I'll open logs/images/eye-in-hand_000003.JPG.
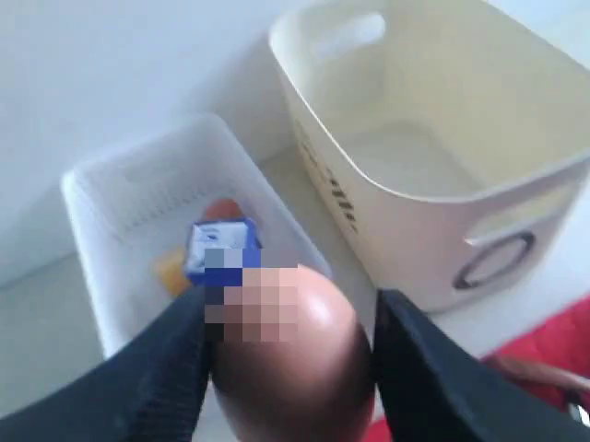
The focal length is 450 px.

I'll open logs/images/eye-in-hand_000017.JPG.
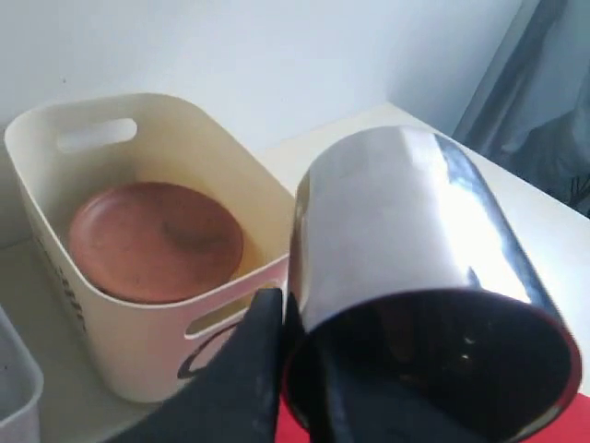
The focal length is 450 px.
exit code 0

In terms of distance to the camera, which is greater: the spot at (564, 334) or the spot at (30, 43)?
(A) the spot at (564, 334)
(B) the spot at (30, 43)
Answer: B
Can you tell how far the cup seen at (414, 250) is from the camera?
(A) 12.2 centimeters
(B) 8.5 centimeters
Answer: B
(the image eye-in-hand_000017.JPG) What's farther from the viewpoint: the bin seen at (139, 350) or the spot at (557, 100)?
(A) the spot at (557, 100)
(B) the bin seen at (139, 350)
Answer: A
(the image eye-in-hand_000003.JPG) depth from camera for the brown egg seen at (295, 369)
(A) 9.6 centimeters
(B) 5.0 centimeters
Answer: A
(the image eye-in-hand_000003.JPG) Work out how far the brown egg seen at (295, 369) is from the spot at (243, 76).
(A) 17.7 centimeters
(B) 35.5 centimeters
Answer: B
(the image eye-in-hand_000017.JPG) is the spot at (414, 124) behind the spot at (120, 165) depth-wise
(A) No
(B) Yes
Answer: B
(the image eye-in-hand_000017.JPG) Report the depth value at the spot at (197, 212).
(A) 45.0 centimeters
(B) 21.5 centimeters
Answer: A
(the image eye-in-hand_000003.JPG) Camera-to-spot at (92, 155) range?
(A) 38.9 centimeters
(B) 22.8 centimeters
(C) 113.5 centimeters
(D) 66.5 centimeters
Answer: A
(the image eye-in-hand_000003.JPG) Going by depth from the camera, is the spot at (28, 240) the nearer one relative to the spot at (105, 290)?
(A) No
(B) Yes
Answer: A
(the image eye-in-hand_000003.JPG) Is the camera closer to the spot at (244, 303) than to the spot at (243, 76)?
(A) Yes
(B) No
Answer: A
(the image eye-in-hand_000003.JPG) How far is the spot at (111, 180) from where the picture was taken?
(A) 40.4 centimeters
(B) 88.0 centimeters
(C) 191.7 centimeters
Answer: A
